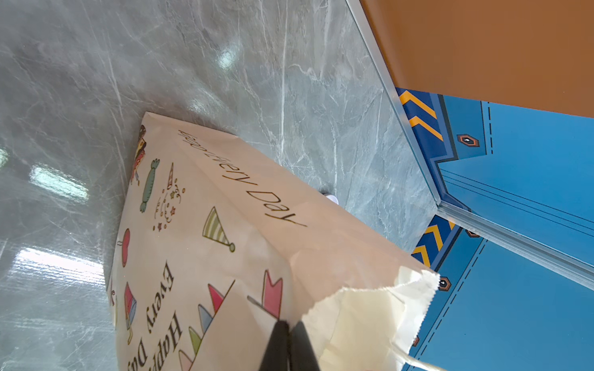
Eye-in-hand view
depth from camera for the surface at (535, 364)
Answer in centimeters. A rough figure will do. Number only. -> 73
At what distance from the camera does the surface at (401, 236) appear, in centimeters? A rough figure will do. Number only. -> 81
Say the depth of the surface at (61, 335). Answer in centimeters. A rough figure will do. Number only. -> 30
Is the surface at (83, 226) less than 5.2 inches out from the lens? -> no
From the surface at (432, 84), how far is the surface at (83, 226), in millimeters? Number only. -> 561
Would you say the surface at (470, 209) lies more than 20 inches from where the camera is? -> yes
